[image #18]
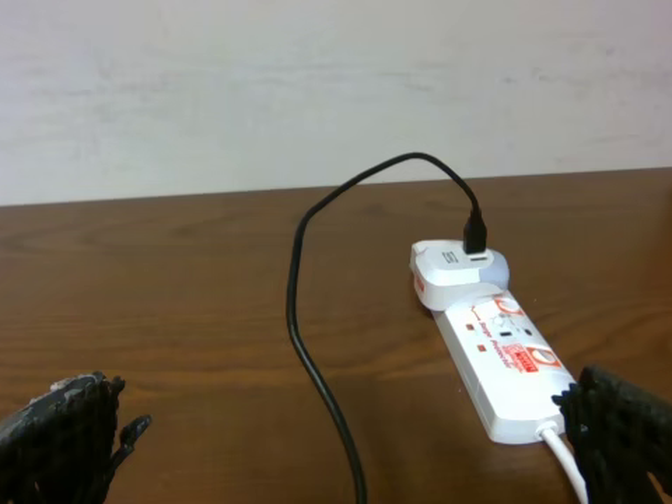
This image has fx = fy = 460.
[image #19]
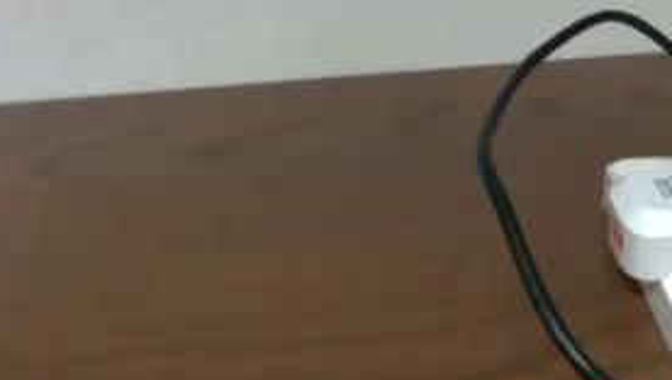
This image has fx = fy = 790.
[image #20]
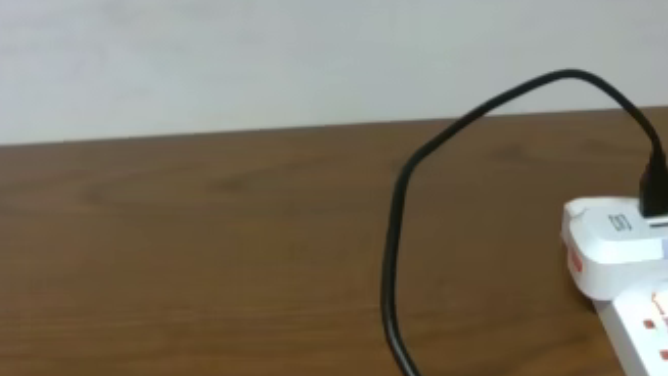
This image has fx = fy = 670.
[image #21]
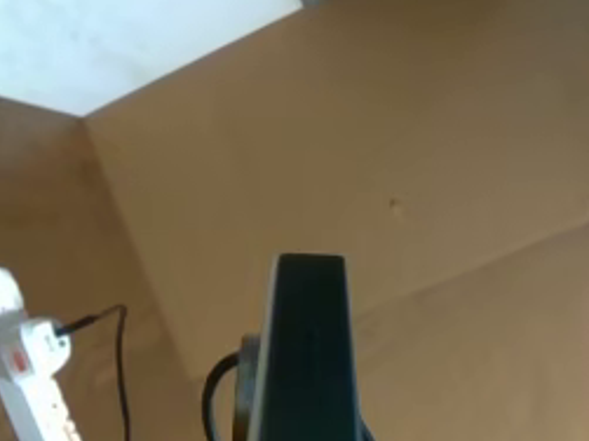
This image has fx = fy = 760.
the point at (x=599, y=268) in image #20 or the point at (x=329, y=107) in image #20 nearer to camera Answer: the point at (x=599, y=268) in image #20
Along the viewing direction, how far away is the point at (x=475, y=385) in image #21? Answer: 38.9 in
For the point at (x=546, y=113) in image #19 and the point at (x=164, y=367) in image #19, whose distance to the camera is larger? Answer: the point at (x=546, y=113) in image #19
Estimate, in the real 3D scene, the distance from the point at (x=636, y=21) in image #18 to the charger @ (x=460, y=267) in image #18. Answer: 18.2 in
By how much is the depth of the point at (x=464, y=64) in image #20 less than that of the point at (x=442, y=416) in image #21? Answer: 15.6 in
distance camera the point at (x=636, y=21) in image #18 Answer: 22.0 in
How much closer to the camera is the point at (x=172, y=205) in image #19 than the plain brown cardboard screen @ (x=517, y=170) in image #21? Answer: 18.9 in
